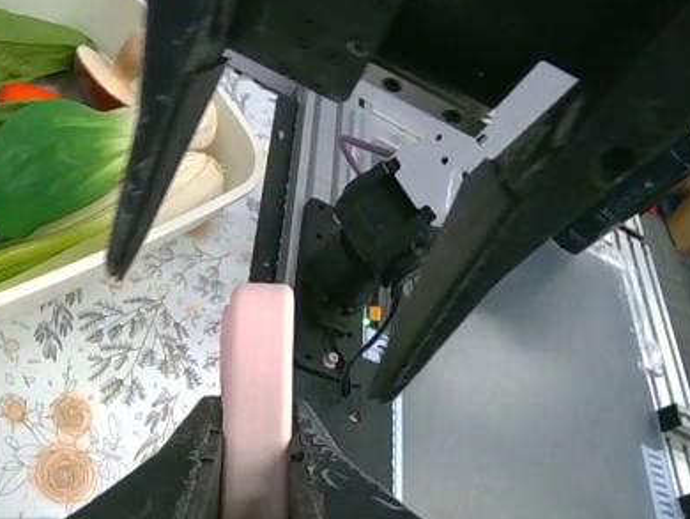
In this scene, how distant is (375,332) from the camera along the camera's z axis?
63.8 cm

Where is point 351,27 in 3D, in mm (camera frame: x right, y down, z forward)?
(1, -59, 185)

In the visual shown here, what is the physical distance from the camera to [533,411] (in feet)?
2.387

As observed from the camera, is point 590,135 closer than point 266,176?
Yes

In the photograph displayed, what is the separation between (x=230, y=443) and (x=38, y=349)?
402 millimetres

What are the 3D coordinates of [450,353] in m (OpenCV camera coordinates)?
(0.105, 0.095, 0.706)

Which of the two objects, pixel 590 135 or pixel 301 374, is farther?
pixel 301 374

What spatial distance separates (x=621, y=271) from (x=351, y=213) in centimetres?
58.7

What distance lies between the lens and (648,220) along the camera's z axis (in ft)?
11.076

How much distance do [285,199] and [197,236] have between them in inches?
4.99

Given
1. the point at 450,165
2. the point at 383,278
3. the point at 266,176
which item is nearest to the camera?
the point at 450,165

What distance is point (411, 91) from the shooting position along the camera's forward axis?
0.208m

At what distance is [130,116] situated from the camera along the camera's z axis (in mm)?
533

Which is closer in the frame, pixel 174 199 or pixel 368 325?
pixel 174 199

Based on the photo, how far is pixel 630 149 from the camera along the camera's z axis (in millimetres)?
156

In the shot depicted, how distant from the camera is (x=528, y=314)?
0.821 meters

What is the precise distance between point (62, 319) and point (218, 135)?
8.39 inches

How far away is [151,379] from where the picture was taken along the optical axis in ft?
1.640

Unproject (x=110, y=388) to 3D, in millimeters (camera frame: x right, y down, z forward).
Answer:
(-169, 93, 477)

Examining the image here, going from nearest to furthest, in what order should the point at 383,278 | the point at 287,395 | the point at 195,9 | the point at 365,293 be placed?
the point at 287,395, the point at 195,9, the point at 383,278, the point at 365,293

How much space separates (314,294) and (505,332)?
0.258 metres

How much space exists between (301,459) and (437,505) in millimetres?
519

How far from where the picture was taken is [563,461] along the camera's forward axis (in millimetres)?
711
